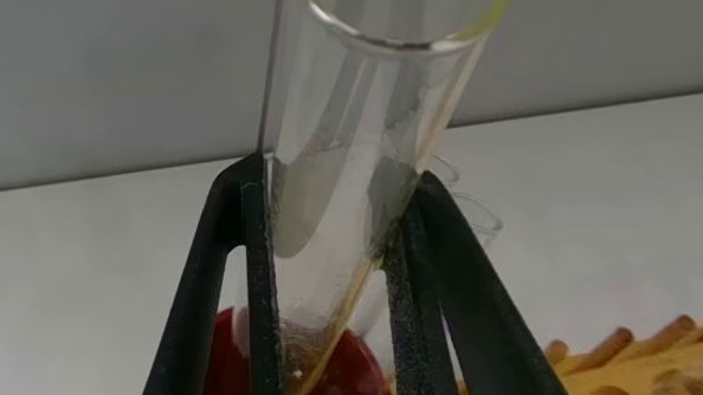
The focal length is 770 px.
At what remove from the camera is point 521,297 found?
422 mm

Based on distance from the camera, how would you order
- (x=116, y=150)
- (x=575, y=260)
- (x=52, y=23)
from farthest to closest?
(x=575, y=260) > (x=116, y=150) > (x=52, y=23)

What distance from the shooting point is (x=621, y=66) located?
490mm

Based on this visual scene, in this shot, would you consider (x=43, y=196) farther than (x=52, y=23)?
Yes

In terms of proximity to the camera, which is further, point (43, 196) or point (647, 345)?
point (43, 196)

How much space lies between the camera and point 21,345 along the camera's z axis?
0.360 m

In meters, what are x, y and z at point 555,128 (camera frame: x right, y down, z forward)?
(0.126, -0.043, 0.499)

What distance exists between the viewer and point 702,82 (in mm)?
533

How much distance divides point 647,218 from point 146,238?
29.0 centimetres

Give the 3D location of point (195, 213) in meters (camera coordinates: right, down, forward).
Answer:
(-0.087, 0.009, 0.418)

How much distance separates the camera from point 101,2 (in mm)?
326

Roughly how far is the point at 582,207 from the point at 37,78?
313 millimetres

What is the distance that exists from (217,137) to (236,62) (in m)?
0.060

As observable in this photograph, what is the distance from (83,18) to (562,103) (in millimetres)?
307

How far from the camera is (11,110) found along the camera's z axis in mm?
361

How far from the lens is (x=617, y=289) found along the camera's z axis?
0.436 metres

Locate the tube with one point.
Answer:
(389,23)

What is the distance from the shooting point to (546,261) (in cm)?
43.9
